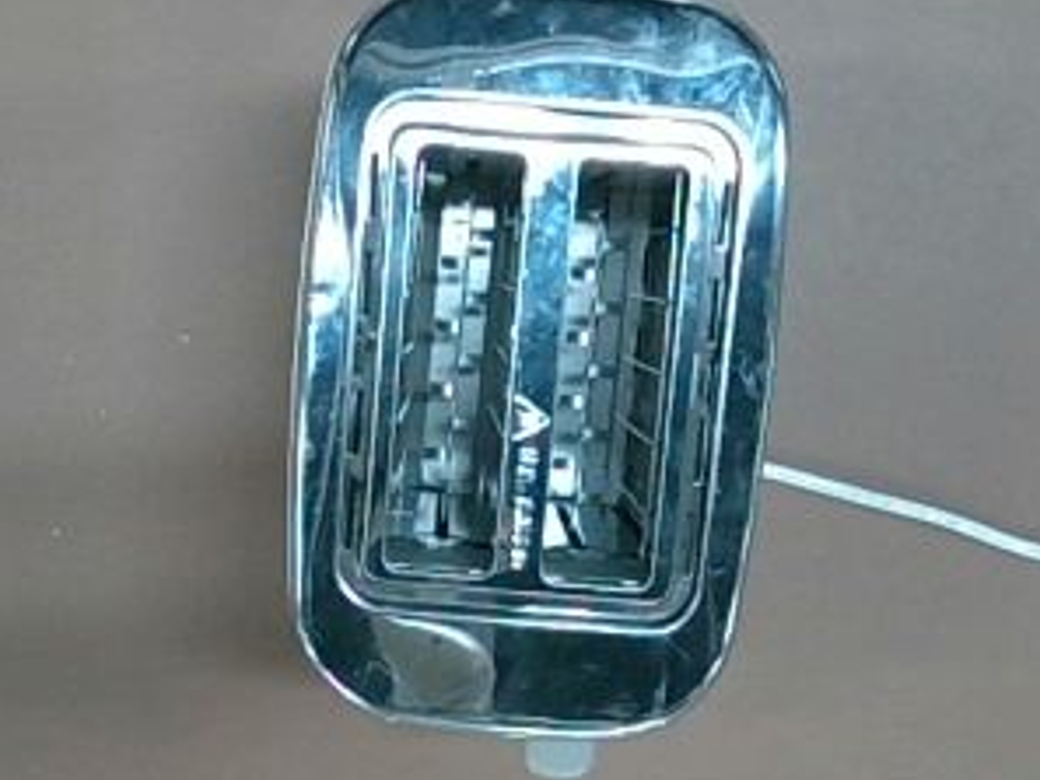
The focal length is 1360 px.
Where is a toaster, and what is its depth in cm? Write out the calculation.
Location: (537, 393)
Edge pixels: (295, 334), (773, 376)
Size in pixels = √((773 - 295)² + (376 - 334)²) = 480 px
Physical size ≈ 15.8 cm
Distance = focal length · physical size / size in pixels = 1360 · 15.8 / 480 = 44.8 cm
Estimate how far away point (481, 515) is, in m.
0.495
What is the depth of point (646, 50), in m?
0.430
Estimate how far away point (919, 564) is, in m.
0.633
